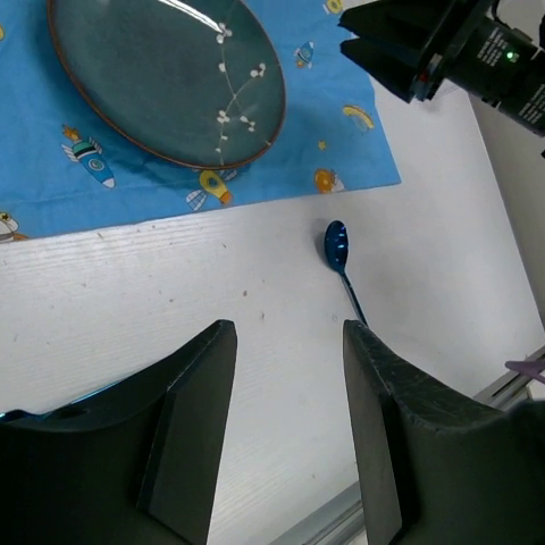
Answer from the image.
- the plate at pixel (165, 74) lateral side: Left.
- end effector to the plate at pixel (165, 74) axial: 12 inches.
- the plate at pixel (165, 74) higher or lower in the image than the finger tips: Higher.
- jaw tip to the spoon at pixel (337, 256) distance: 13 inches.
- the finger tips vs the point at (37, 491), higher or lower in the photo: Higher.
